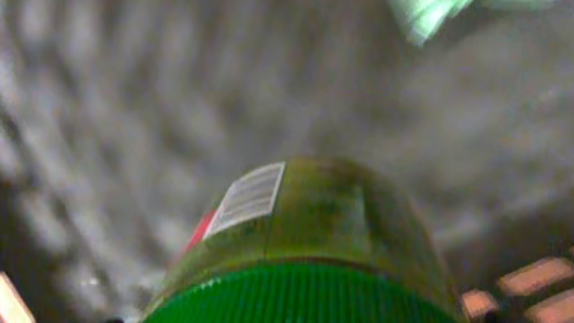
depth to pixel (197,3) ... 19 centimetres
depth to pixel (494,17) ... 20 centimetres
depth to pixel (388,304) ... 8 centimetres
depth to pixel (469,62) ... 20 centimetres
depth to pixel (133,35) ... 19 centimetres
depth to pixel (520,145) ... 21 centimetres
